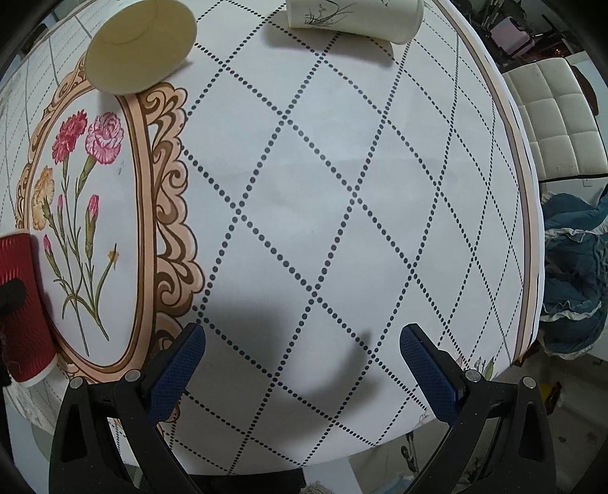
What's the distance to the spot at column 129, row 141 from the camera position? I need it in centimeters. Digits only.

10.6

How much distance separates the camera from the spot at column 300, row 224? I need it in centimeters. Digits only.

12.9

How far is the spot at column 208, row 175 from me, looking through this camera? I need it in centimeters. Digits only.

11.8

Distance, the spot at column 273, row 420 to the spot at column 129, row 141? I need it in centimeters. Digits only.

21.5

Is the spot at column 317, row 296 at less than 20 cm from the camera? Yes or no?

yes

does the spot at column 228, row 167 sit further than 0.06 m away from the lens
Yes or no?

yes

